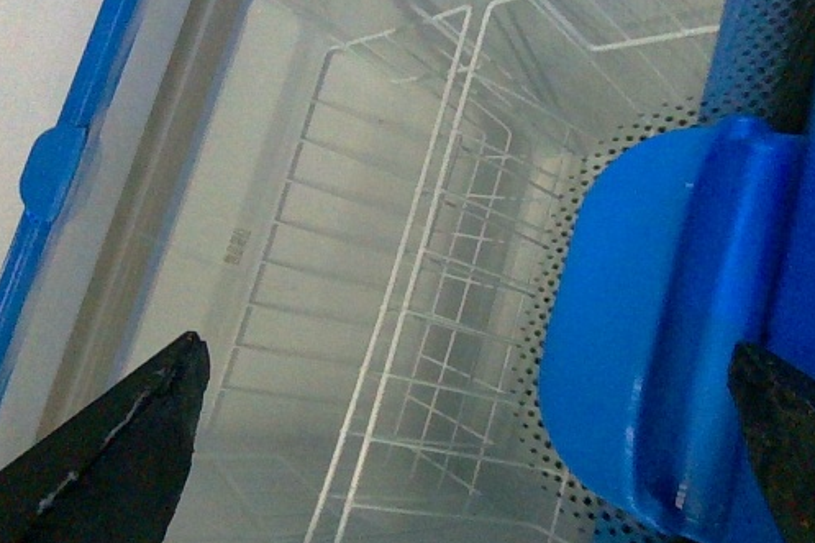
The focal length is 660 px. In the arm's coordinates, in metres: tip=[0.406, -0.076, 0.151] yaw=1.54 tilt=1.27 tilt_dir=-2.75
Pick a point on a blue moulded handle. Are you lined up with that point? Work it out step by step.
Blue moulded handle: pixel (655, 327)
Spot straight below the gripper: (596, 396)
Gap right in the picture ≈ 0.014 m
Gap up in the picture ≈ 0.009 m
Picture right, in the arm's axes = (cos(yaw), sin(yaw)) = (cos(1.54), sin(1.54)) = (0.031, 1.000)
Picture up, in the arm's axes = (-sin(yaw), cos(yaw)) = (-1.000, 0.031)
Move = gap right · picture right + gap up · picture up = 0.014 · (0.031, 1.000) + 0.009 · (-1.000, 0.031) = (-0.009, 0.014) m
New position = tip + move = (0.406, -0.076) + (-0.009, 0.014) = (0.397, -0.062) m
Distance to move = √((-0.009)² + 0.014²) = 0.017 m
Lined up (within 0.02 m)? 0.017 < 0.02, so yes
